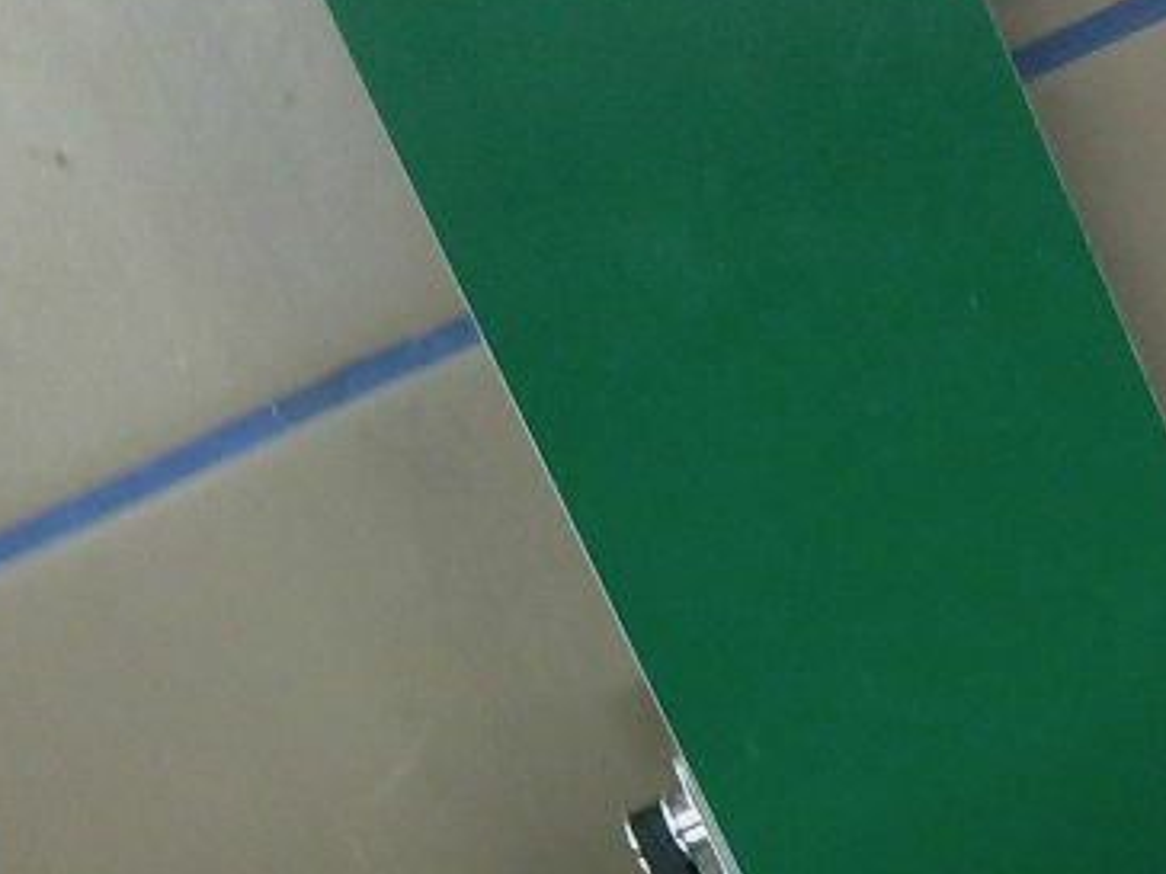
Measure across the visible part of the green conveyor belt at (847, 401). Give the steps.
True span ≈ 14.5 cm
Opposite edges: (578, 523), (1104, 286)
Span in the image = √((1104 − 578)² + (523 − 286)²) = 577 px
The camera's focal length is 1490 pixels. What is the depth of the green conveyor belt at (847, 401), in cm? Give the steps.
Depth = focal length × true span / span in the image = 1490 × 14.5 / 577 = 37.4 cm
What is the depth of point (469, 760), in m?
0.462
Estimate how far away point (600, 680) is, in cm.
45.9
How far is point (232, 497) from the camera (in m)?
0.452
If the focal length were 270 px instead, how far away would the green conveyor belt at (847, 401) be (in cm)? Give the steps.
Depth = focal length × true span / span in the image = 270 × 14.5 / 577 = 6.8 cm
